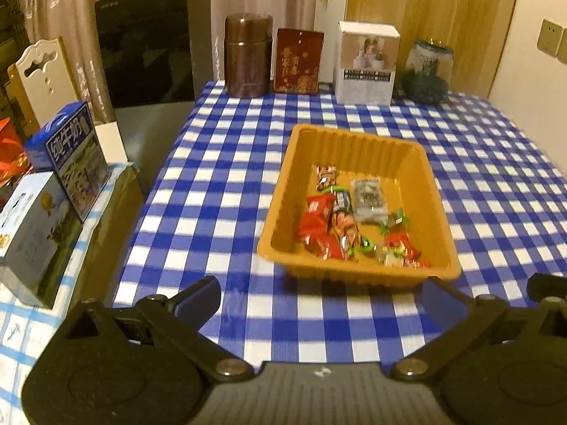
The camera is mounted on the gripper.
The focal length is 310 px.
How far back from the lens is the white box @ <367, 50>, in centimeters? 62.1
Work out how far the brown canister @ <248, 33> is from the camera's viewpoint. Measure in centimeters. 59.3
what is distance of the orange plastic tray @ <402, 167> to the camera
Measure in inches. 19.8
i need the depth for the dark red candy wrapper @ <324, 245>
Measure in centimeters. 35.2
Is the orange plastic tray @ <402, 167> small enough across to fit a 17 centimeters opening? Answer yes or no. no
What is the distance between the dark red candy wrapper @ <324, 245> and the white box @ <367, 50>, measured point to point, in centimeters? 48.4
